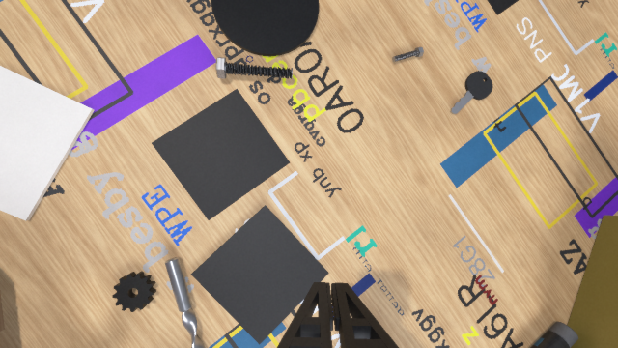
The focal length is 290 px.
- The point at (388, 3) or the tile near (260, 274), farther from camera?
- The point at (388, 3)
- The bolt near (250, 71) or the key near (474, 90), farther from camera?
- The key
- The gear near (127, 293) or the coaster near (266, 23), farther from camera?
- The coaster
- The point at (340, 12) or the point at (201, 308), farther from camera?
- The point at (340, 12)
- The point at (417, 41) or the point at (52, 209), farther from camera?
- The point at (417, 41)
